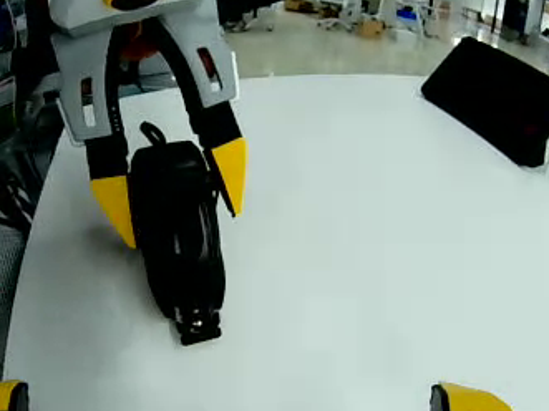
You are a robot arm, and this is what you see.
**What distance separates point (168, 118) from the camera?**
~43.3 centimeters

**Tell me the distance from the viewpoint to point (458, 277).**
~24.0 centimeters

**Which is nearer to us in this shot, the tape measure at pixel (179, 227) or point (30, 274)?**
the tape measure at pixel (179, 227)

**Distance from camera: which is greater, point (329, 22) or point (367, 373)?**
point (329, 22)

